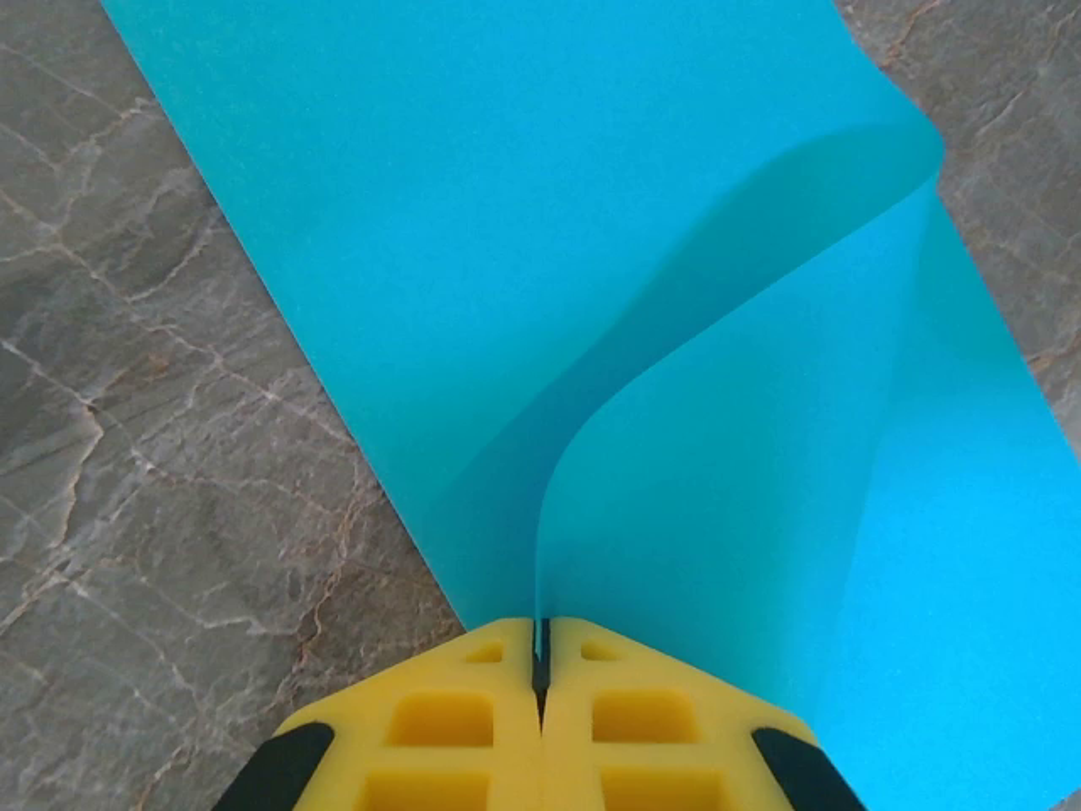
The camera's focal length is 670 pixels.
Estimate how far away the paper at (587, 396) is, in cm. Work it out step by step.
True size ≈ 9.4 cm
Opposite edges: (396, 507), (933, 197)
Size in the image = √((933 - 396)² + (507 - 197)²) = 620 px
Distance from the camera = focal length × true size / size in the image = 670 × 9.4 / 620 = 10.2 cm
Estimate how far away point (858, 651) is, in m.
0.100
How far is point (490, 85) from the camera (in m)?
0.094
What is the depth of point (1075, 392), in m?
0.105
